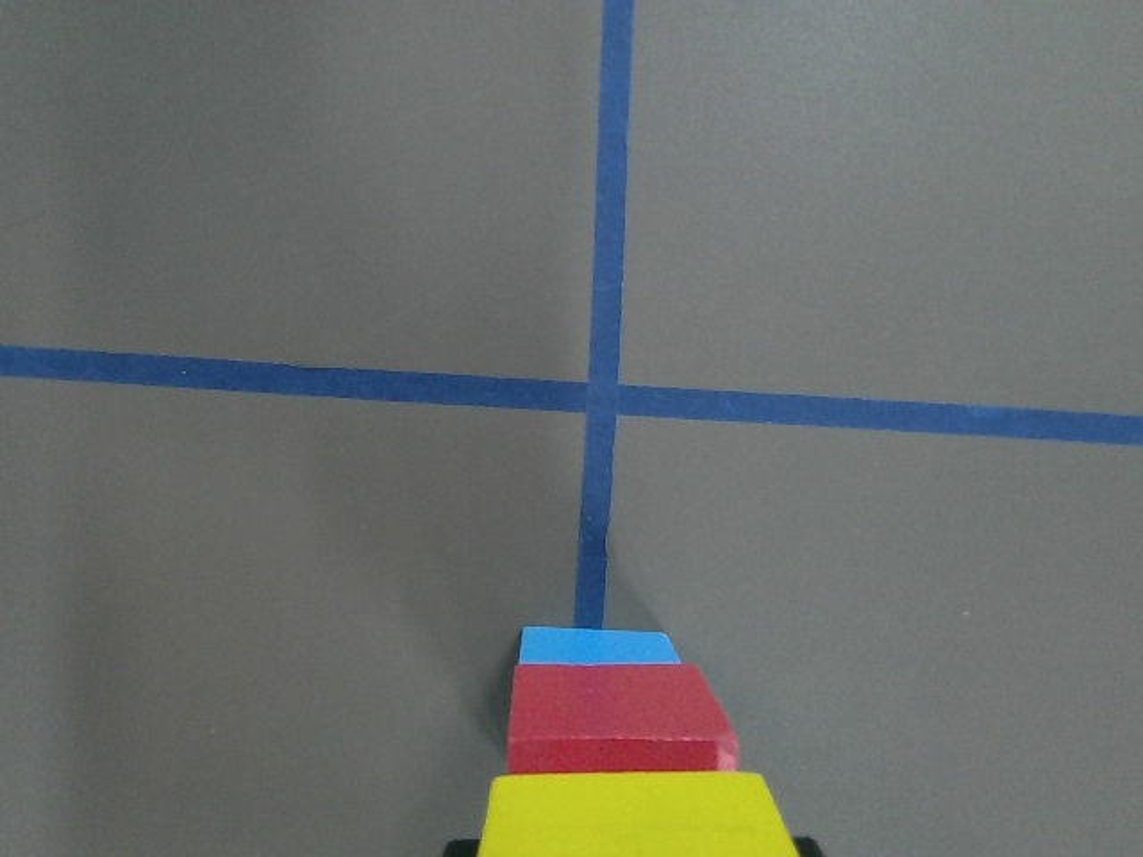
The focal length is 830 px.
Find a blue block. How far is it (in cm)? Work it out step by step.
Position in the image: (584, 647)
Edges: (522, 645), (674, 649)
Apparent span = √((674 − 522)² + (649 − 645)²) = 152 px
True span ≈ 4.8 cm
Distance from the camera = focal length × true span ÷ apparent span = 830 × 4.8 ÷ 152 = 26.2 cm
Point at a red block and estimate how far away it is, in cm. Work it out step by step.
Position in the image: (633, 715)
Edges: (509, 718), (727, 718)
Apparent span = 727 − 509 = 218 px
True span ≈ 5.2 cm
Distance from the camera = focal length × true span ÷ apparent span = 830 × 5.2 ÷ 218 = 19.8 cm
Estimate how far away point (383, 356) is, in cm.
27.4
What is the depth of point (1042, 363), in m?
0.278
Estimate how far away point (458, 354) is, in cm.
27.4
